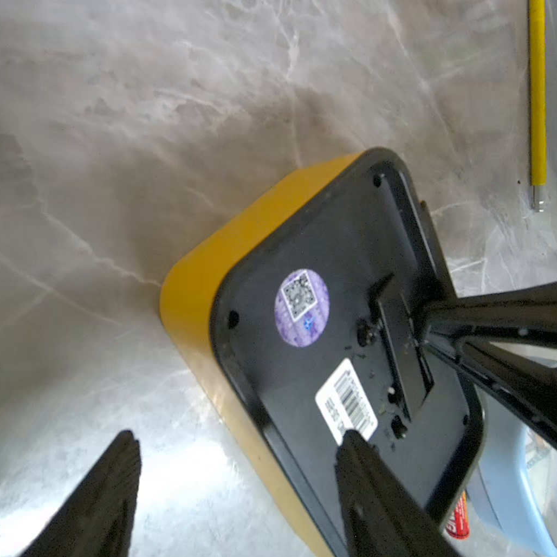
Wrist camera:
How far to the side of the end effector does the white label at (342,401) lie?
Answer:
Right: 1.4 inches
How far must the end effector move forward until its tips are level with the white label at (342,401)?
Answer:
About 1.1 inches
